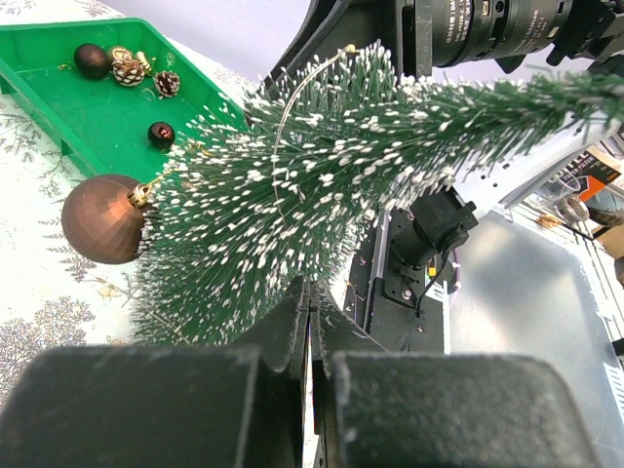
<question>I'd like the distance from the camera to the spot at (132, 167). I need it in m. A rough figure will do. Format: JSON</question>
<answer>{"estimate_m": 0.51}</answer>
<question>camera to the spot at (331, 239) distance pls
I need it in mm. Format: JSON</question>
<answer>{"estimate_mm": 157}</answer>
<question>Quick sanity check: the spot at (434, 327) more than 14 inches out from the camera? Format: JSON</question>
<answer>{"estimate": true}</answer>
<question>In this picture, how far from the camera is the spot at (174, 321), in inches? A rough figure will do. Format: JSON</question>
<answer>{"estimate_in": 7}</answer>
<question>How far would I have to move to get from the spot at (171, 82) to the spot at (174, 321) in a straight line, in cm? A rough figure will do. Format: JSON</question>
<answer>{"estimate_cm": 53}</answer>
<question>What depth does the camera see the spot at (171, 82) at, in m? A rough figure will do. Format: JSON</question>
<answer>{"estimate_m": 0.60}</answer>
